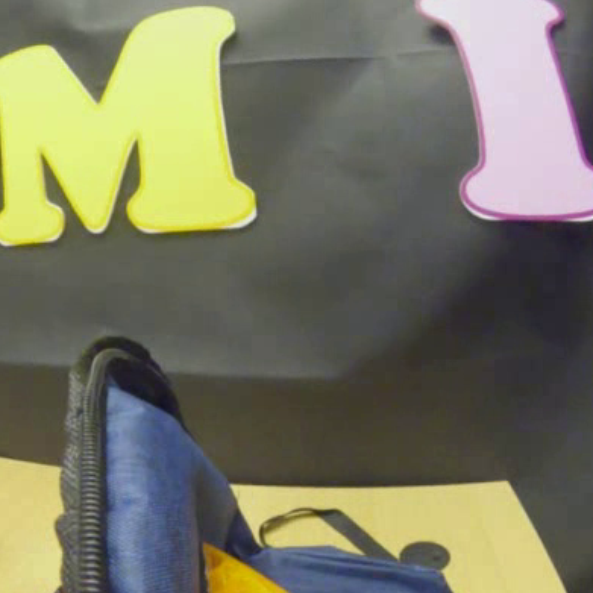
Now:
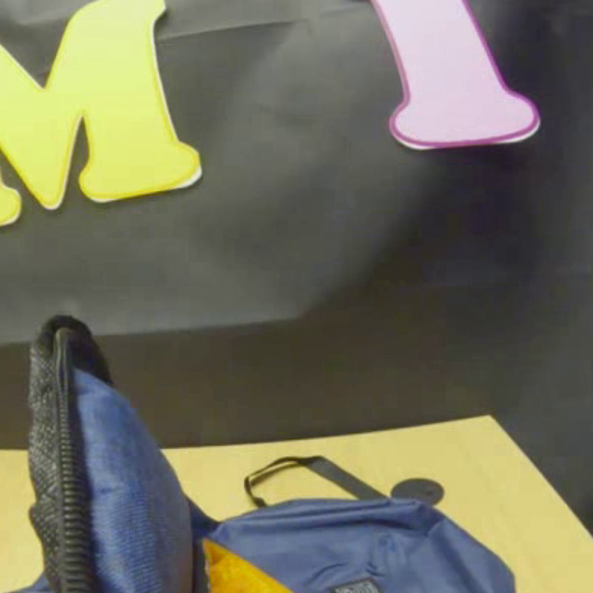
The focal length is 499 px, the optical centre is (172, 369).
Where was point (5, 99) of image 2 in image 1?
[56, 110]
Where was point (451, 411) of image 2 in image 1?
[470, 475]
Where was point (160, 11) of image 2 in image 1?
[228, 32]
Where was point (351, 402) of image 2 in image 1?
[374, 460]
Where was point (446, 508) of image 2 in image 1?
[449, 575]
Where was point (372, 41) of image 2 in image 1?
[452, 91]
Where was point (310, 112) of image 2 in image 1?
[377, 162]
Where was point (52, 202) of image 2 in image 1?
[97, 225]
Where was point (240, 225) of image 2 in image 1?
[289, 273]
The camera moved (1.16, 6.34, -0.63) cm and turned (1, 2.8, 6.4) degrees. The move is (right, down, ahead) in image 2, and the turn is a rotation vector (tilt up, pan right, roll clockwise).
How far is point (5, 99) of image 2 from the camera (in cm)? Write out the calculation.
Same point in image 1: (56, 110)
Lens distortion: too large to triangulate
Estimated depth ≈ 55.6 cm
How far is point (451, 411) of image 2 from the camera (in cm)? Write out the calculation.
Same point in image 1: (470, 475)
Lens distortion: too large to triangulate
Estimated depth ≈ 56.4 cm
